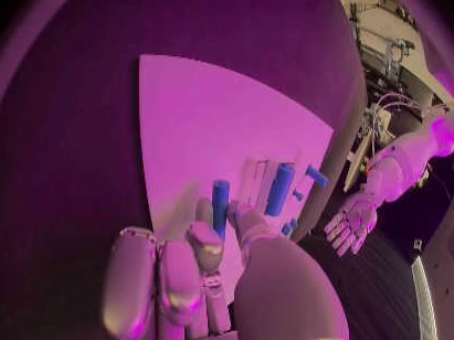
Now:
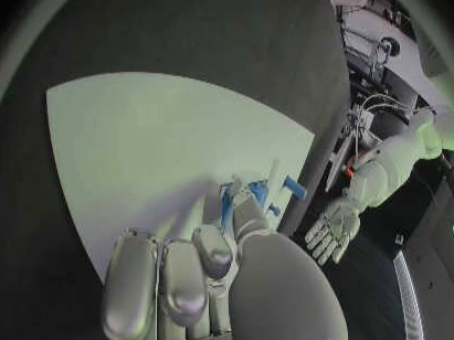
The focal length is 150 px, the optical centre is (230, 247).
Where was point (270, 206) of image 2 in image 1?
[293, 192]
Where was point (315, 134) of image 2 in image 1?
[334, 129]
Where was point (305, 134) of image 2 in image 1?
[325, 128]
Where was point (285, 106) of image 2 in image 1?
[307, 101]
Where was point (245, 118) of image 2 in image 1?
[276, 109]
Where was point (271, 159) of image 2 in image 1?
[295, 148]
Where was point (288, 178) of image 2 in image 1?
[310, 167]
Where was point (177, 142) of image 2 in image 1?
[224, 122]
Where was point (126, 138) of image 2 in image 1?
[187, 110]
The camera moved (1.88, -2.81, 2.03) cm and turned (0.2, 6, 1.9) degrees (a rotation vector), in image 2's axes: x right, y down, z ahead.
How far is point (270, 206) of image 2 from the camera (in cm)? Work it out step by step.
Same point in image 1: (293, 192)
Lens distortion: too large to triangulate
Depth by eye ≈ 25.9 cm
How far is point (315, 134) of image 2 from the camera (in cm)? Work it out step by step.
Same point in image 1: (334, 129)
Lens distortion: too large to triangulate
Depth by eye ≈ 28.5 cm
